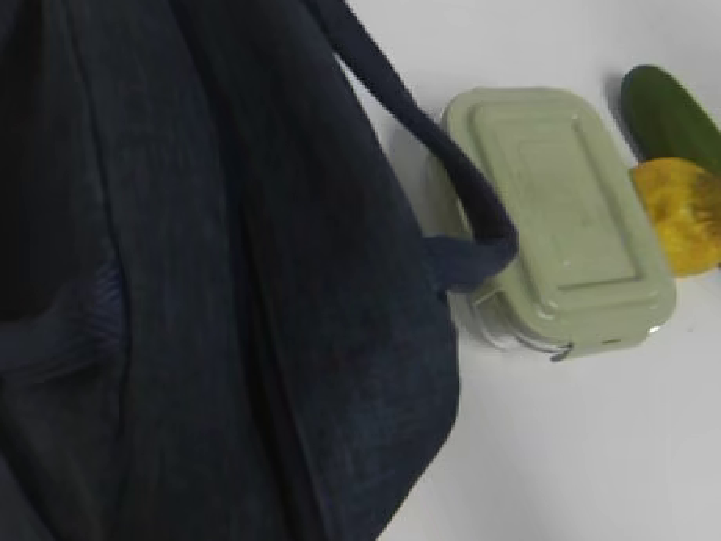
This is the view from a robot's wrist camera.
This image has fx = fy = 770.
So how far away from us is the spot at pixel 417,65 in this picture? about 16.9 inches
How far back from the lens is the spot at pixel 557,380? about 15.4 inches
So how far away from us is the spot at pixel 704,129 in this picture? about 17.3 inches
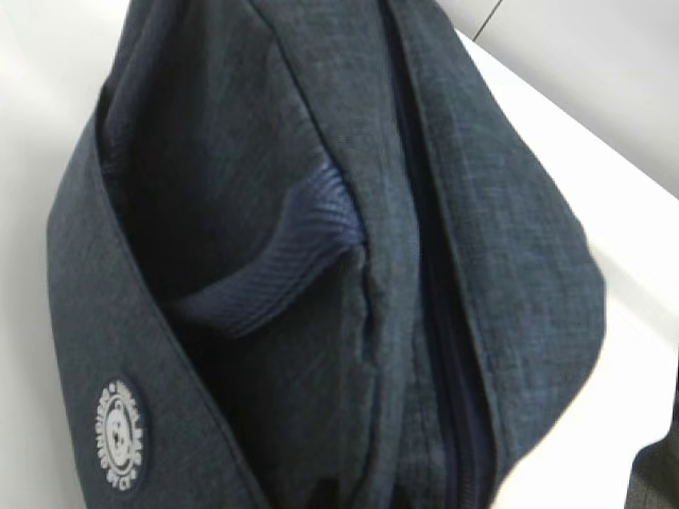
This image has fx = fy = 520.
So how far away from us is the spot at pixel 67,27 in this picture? about 11.0 inches
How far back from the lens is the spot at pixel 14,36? about 10.3 inches
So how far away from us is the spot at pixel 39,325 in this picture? about 8.5 inches
